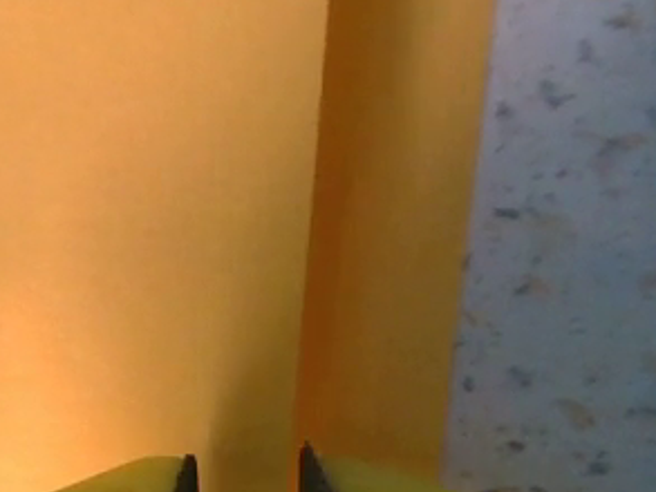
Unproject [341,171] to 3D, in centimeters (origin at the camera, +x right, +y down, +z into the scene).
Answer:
(0.1, -0.8, 9.2)

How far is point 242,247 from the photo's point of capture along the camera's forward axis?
0.295 ft

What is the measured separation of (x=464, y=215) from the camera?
9.0cm

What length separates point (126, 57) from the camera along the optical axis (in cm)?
8.7

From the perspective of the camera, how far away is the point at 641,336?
86 millimetres

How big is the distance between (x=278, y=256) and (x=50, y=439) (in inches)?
1.41

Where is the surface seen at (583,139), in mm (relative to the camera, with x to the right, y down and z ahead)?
(24, -10, 84)

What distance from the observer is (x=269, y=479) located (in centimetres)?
9.6

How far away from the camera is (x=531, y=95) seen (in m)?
0.085

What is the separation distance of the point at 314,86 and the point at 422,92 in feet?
0.037

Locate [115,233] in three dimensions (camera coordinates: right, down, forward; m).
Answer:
(-0.023, -0.001, 0.092)

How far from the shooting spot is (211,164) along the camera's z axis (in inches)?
3.48

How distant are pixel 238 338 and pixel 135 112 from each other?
0.085 ft

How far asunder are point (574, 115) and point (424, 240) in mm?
19

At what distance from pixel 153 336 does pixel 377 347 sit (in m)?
0.024

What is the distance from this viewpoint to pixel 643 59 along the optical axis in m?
0.081

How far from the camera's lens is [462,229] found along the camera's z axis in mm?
91
